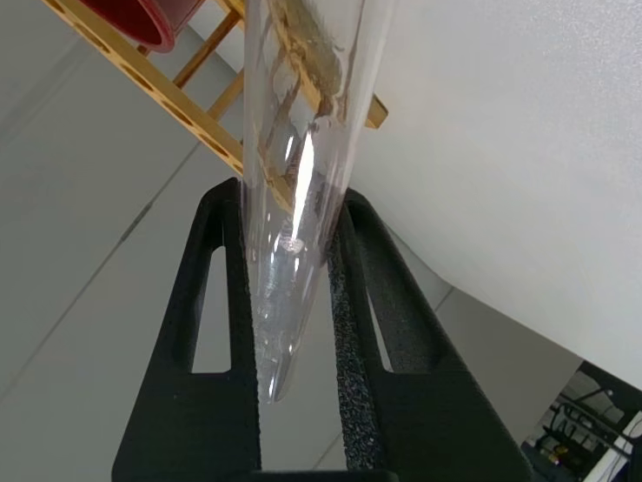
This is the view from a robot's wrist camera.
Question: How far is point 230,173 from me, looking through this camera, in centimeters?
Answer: 57.7 centimeters.

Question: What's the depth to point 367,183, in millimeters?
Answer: 580 millimeters.

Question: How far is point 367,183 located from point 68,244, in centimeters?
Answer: 30.3 centimeters.

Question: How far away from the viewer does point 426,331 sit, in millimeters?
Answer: 92 millimeters.

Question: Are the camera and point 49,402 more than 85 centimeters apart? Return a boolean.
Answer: False

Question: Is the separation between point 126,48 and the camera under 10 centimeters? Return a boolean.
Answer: False

